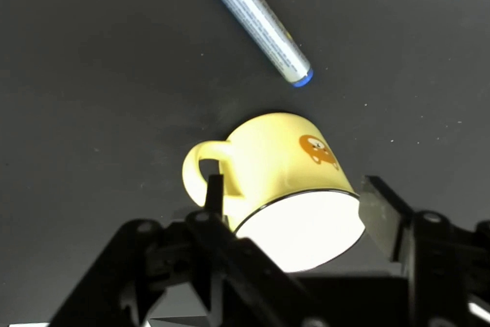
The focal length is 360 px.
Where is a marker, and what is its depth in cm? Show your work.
Pixel: (263, 29)
Endpoints: (248, 34), (274, 13)
Size in pixels = √((274 - 248)² + (34 - 13)²) = 33 px
Real size ≈ 2.0 cm
Depth = focal length · real size / size in pixels = 360 · 2.0 / 33 = 21.8 cm
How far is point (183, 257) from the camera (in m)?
0.115
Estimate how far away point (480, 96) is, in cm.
30.3
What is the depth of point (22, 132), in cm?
25.4
